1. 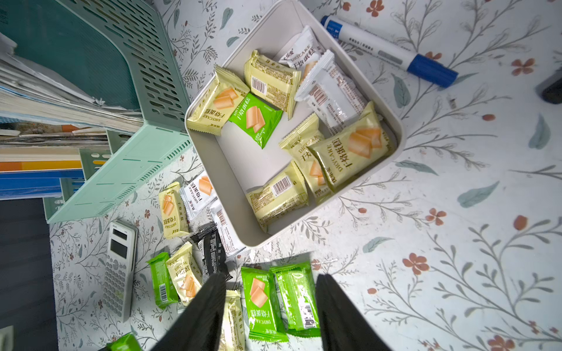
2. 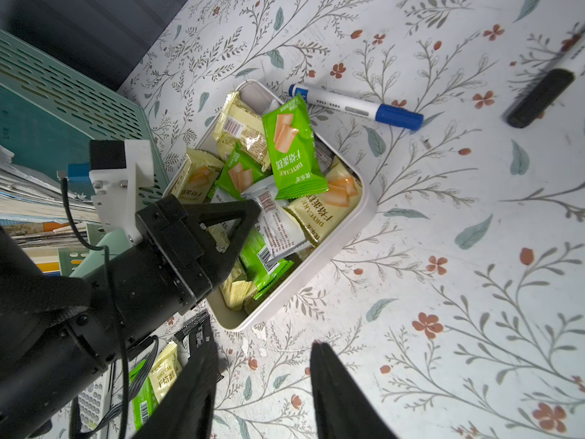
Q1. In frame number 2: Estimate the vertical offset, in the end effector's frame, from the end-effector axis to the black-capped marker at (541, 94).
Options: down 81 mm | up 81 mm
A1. up 81 mm

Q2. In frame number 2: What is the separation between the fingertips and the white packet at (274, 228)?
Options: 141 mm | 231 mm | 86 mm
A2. 141 mm

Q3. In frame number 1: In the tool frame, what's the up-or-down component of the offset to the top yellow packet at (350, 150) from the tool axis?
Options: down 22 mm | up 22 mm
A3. up 22 mm

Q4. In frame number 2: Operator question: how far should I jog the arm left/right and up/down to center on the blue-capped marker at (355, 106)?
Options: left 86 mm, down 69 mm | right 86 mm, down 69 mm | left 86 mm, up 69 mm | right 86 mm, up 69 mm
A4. right 86 mm, up 69 mm

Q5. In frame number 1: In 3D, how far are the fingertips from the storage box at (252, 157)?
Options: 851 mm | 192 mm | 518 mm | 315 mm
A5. 192 mm

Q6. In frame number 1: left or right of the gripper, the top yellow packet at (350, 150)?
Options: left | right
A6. right

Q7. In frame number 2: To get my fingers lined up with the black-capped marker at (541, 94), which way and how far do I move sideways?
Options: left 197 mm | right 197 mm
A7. right 197 mm

